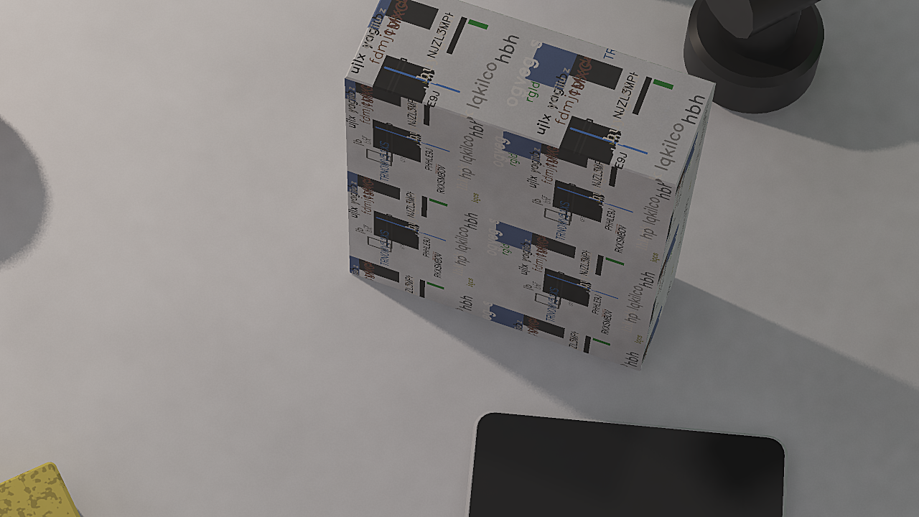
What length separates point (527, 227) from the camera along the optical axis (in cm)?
129.0

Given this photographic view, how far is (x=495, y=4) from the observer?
148.2cm

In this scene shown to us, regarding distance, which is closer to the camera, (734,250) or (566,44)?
(566,44)

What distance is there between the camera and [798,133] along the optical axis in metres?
1.449

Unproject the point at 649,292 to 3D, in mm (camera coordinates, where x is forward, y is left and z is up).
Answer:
(1303, -92, -16)

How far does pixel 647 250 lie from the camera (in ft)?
4.157

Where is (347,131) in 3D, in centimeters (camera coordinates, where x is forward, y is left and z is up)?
(127.2, 5.3, 6.0)

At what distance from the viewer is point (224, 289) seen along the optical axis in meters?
1.398

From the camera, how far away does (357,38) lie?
147.0 centimetres

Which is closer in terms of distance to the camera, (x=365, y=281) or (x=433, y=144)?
(x=433, y=144)

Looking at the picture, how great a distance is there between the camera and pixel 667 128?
1.219 metres

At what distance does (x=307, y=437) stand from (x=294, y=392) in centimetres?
2.6

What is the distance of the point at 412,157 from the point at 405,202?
0.047 meters

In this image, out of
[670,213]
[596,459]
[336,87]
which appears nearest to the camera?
[670,213]

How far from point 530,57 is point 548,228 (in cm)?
9.3

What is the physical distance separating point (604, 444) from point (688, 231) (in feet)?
0.443

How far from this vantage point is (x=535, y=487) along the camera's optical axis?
1343 mm
